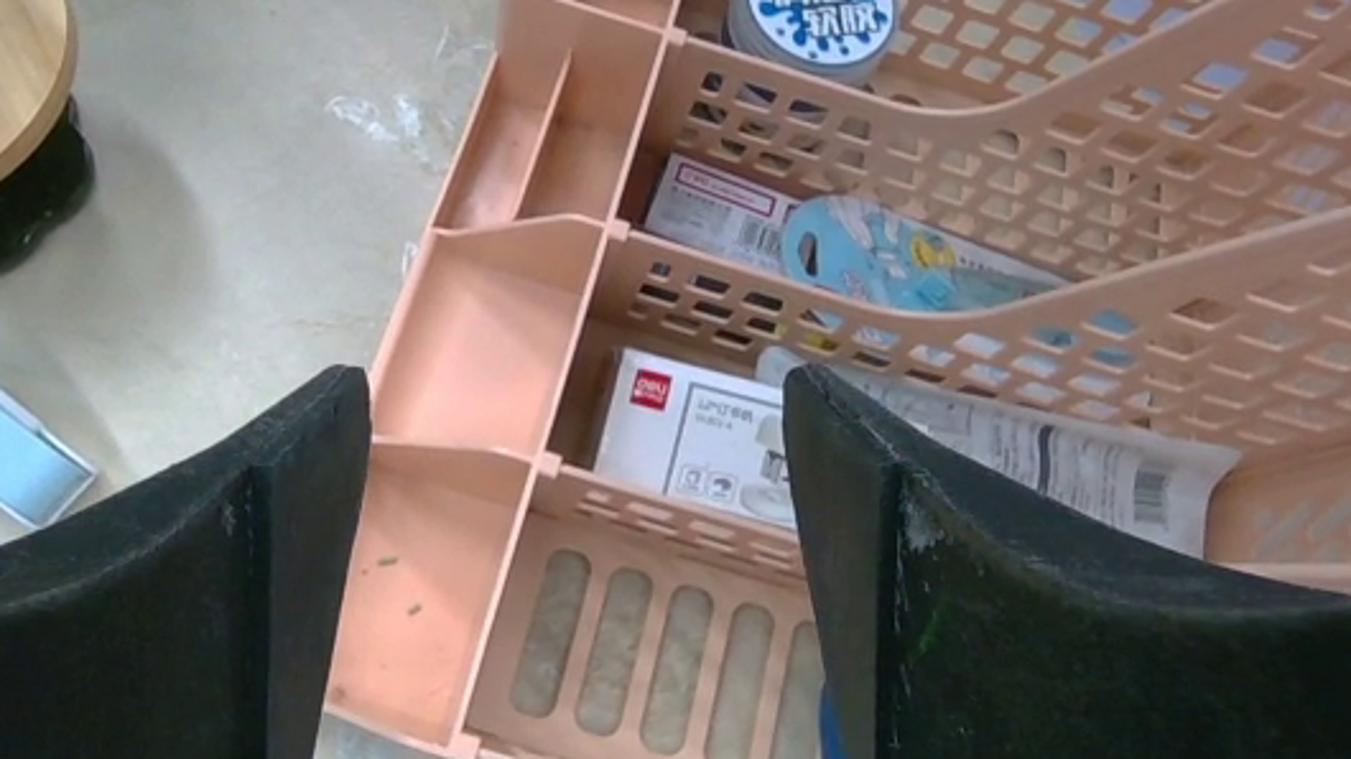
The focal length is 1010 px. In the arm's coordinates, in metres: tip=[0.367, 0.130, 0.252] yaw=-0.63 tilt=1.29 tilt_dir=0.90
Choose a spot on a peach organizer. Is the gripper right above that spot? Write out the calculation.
Peach organizer: pixel (1122, 92)
Where the gripper would land: (507, 533)
Offset right in the image: about 0.191 m
Offset up in the image: about 0.135 m
Image right, in the arm's axes = (cos(yaw), sin(yaw)) = (cos(-0.63), sin(-0.63)) = (0.808, -0.589)
Image up, in the arm's axes = (-sin(yaw), cos(yaw)) = (0.589, 0.808)
Move = offset right * image right + offset up * image up = 0.191 * (0.808, -0.589) + 0.135 * (0.589, 0.808) = (0.234, -0.003) m
Target = tip + move = (0.367, 0.130) + (0.234, -0.003) = (0.601, 0.127) m
Length of the move = sqrt(0.234^2 + (-0.003)^2) = 0.234 m
Lined up (within 0.02 m)? 0.234 >= 0.02, so no
